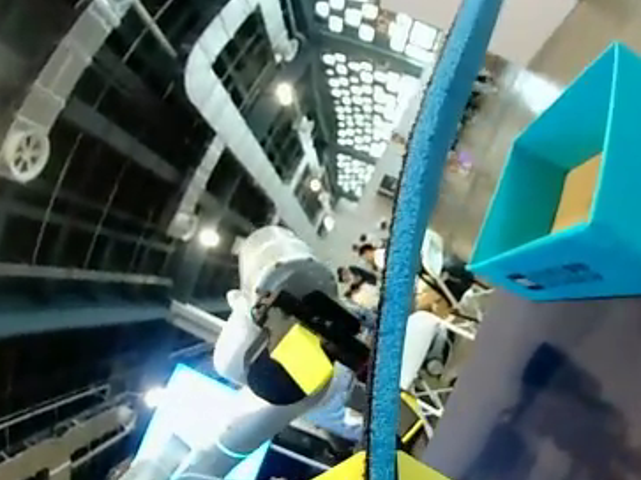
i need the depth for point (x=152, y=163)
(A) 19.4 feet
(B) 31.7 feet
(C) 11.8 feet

A

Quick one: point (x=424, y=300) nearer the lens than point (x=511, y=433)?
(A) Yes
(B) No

B

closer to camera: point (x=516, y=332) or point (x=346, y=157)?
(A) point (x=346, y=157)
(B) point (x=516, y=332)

B

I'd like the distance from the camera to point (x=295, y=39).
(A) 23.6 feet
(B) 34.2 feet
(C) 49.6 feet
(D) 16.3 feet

A

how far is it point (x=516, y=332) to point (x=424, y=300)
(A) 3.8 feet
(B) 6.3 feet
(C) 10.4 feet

B

